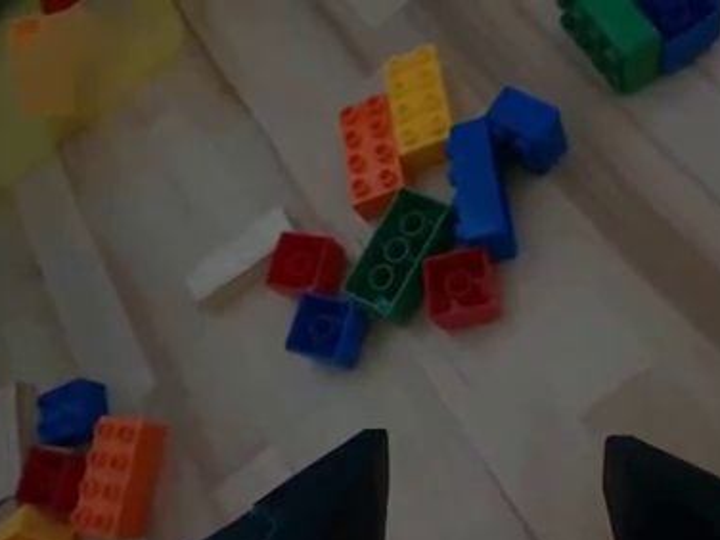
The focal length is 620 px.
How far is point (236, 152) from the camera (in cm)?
39.7
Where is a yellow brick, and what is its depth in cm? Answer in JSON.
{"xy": [414, 73], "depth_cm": 34.3}
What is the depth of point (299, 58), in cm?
40.0
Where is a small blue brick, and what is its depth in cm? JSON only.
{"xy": [525, 121], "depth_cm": 29.7}
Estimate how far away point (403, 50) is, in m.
0.374
